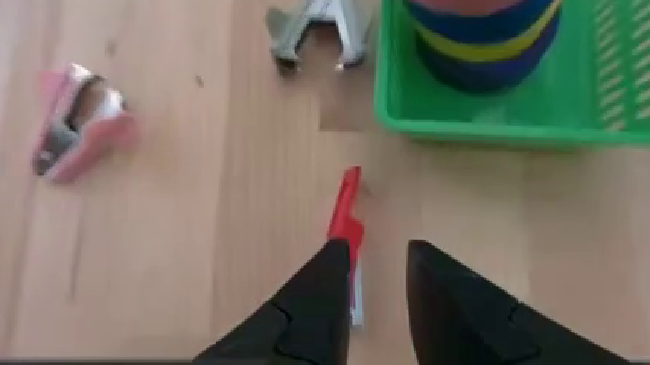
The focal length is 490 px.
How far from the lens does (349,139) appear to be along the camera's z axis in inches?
9.18

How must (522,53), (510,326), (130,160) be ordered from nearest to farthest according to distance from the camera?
(510,326) → (522,53) → (130,160)

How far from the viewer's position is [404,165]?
0.229 metres

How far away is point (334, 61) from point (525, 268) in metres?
0.131

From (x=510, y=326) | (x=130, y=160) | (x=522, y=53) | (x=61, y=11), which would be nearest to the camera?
(x=510, y=326)

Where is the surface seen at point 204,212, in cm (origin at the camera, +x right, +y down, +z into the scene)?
(-5.6, 1.4, 23.2)

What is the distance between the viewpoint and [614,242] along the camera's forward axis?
8.36 inches

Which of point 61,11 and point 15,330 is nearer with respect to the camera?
point 15,330

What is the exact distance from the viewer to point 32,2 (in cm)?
26.8

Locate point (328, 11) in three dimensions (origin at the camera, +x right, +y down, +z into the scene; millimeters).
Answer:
(2, -79, 228)

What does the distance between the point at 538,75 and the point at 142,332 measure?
0.218 m

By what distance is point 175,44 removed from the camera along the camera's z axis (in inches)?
9.97

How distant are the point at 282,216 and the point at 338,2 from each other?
4.09 inches

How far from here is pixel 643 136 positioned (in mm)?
162

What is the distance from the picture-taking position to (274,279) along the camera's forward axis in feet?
0.731

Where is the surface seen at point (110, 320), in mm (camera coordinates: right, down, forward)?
(-97, 63, 226)

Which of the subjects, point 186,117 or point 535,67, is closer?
point 535,67

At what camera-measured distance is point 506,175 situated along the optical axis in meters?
0.223

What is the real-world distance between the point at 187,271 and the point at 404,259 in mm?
98

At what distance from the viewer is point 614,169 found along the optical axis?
0.720 feet

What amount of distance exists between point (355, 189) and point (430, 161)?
0.121ft

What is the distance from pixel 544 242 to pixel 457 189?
1.74 inches

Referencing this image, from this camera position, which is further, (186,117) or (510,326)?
(186,117)
